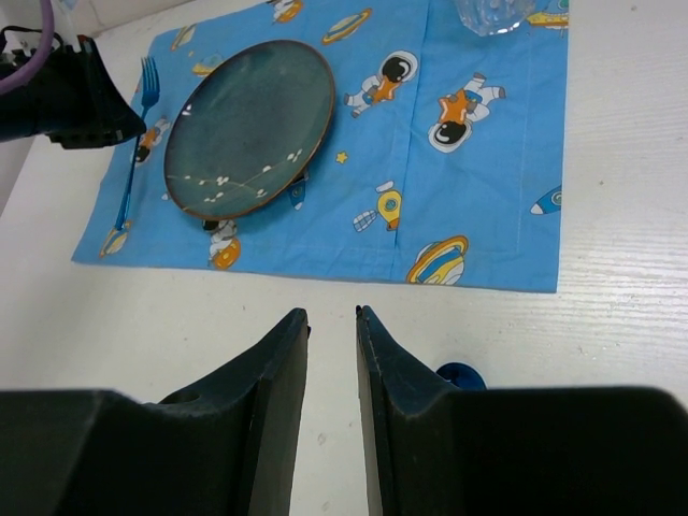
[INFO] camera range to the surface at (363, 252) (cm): 35.9
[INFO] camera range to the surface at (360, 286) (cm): 35.4
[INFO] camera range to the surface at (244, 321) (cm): 39.2
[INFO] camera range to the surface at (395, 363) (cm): 9.2
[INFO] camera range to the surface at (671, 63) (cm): 30.4
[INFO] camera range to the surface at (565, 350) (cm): 27.5
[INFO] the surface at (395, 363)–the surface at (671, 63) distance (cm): 34.9
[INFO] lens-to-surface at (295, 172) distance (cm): 38.9
